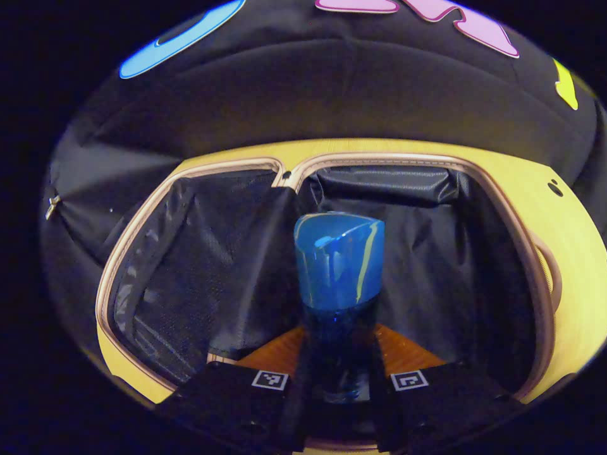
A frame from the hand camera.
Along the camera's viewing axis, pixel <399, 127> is 34 centimetres out.
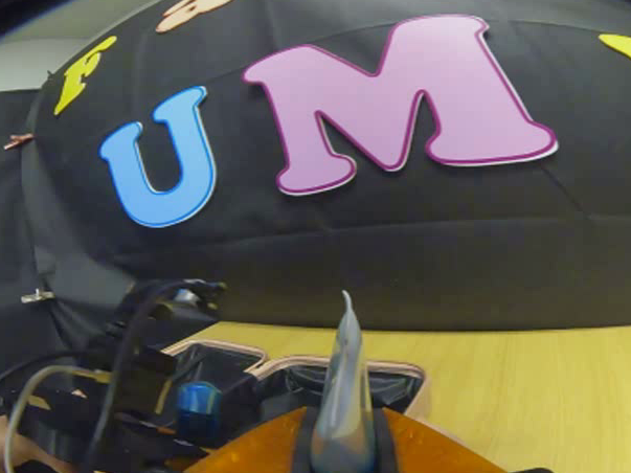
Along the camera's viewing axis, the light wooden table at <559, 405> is 22 centimetres out.
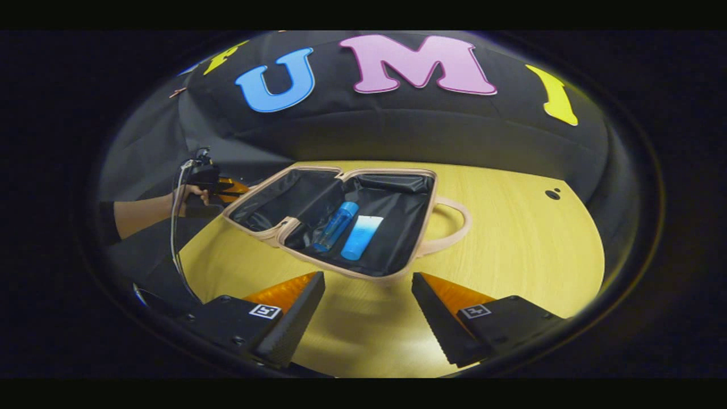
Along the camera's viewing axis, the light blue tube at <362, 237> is 32 centimetres out.
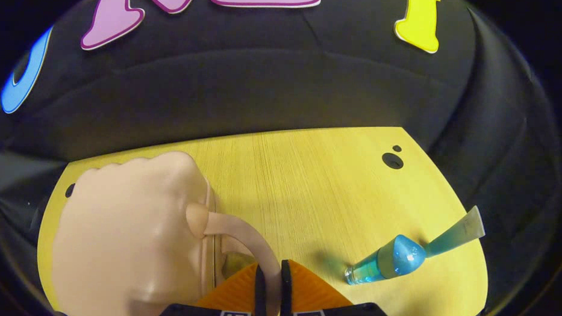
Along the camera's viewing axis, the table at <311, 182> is 37 centimetres out.
